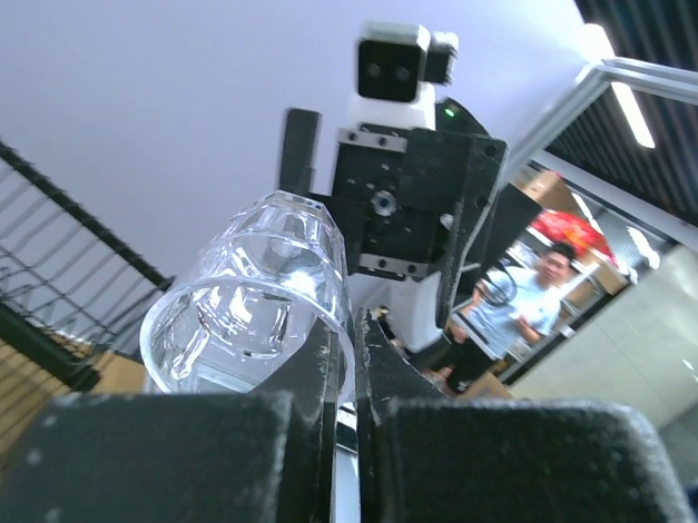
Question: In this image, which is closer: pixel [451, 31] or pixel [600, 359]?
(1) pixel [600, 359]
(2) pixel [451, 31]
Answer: (2) pixel [451, 31]

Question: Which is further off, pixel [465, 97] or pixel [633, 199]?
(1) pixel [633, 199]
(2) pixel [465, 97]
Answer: (1) pixel [633, 199]

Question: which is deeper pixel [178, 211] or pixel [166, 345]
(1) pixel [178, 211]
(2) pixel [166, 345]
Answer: (1) pixel [178, 211]

